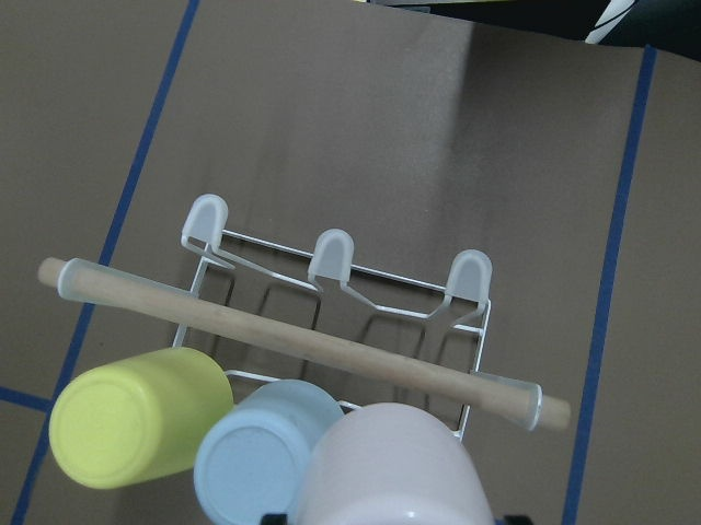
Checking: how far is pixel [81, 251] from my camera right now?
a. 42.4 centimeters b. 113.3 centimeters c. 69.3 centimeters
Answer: a
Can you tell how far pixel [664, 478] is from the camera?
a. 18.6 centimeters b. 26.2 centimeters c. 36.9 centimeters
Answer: c
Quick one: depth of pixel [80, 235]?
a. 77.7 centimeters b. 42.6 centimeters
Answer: b
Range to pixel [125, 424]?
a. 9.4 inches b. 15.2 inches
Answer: a
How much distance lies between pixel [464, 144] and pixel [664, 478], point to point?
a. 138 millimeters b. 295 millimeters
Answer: b
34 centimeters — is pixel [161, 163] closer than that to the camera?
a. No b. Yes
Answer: a
